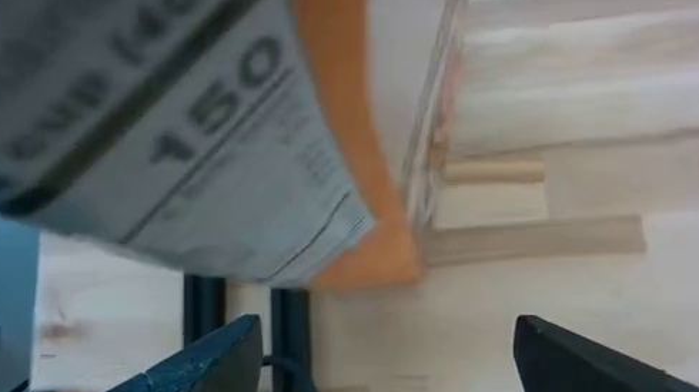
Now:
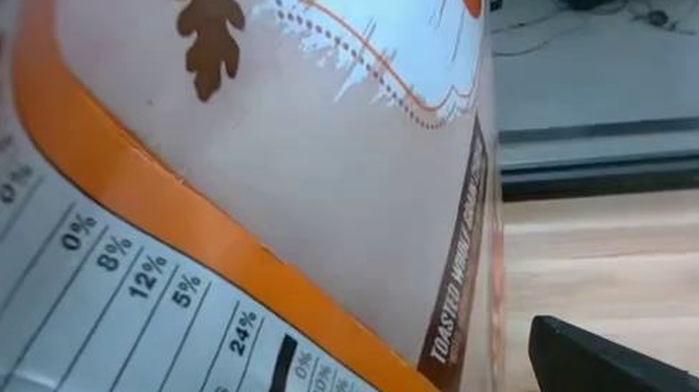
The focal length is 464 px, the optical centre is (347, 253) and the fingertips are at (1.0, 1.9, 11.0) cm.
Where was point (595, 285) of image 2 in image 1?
[536, 55]
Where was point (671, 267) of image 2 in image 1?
[604, 31]
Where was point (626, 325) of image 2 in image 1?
[559, 92]
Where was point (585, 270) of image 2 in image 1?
[530, 39]
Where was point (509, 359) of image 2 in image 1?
[456, 131]
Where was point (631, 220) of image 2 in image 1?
out of view
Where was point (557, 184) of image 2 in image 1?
out of view
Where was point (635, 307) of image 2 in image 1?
[572, 73]
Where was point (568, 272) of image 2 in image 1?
[514, 43]
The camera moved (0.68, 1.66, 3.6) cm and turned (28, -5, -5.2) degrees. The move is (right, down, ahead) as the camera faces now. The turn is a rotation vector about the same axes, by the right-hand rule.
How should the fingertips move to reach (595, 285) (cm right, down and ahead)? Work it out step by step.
In image 1: (536, 55)
Lens distortion: small, but there's too little parallax to triangulate reliably
Depth by eye ≈ 27.5 cm
Right of the camera = (x − centre x) × depth ÷ focal length = (595 − 347) × 27.5 ÷ 464 = 14.7 cm
Down from the camera = (y − centre y) × depth ÷ focal length = (285 − 253) × 27.5 ÷ 464 = 1.9 cm
Offset = (right, down, depth) − fingertips = (14.7, 1.9, 27.5) − (1.0, 1.9, 11.0) = (13.7, 0.0, 16.5) cm
Between the fingers? no
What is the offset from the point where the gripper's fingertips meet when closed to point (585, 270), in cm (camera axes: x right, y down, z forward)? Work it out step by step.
In image 1: (530, 39)
Lens distortion: small, but there's too little parallax to triangulate reliably
Depth by eye ≈ 28.2 cm
Right of the camera = (x − centre x) × depth ÷ focal length = (585 − 347) × 28.2 ÷ 464 = 14.5 cm
Down from the camera = (y − centre y) × depth ÷ focal length = (270 − 253) × 28.2 ÷ 464 = 1.0 cm
Offset = (right, down, depth) − fingertips = (14.5, 1.0, 28.2) − (1.0, 1.9, 11.0) = (13.5, -0.9, 17.2) cm
Between the fingers? no
